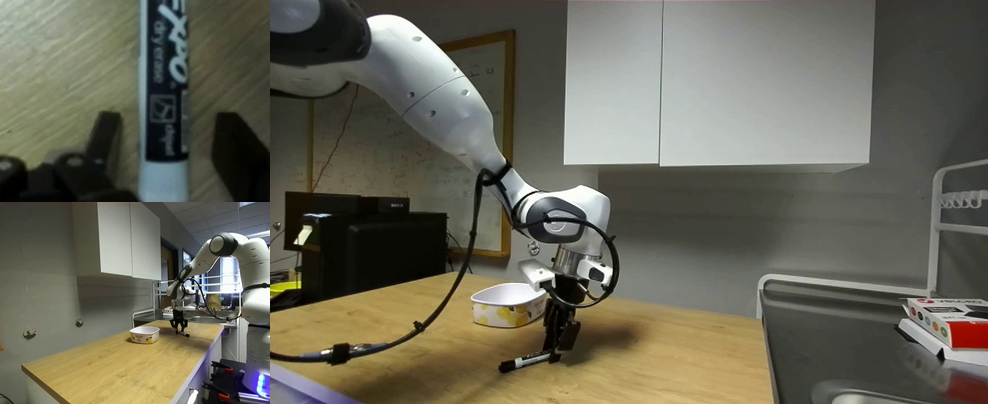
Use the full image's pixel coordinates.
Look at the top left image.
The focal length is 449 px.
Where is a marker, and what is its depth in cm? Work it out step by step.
Pixel: (163, 66)
Edges: (140, 43), (188, 43)
Apparent size = 188 - 140 = 48 px
Actual size: about 1.6 cm
Depth = focal length * actual size / apparent size = 449 * 1.6 / 48 = 15.0 cm
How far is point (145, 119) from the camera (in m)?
0.153
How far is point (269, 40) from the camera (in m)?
0.168
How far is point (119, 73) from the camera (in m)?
0.166
